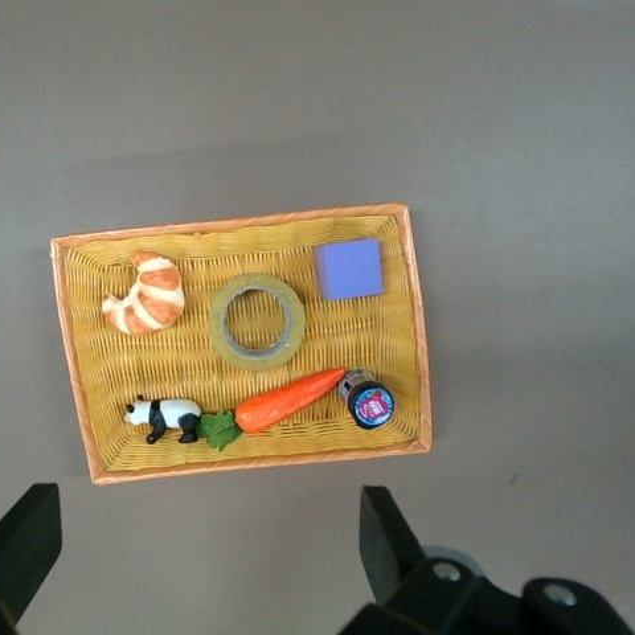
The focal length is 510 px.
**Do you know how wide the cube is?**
69 millimetres

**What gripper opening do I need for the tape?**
109 millimetres

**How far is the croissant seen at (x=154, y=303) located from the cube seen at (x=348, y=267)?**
219 millimetres

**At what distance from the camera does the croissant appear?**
577 millimetres

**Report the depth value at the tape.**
584 millimetres

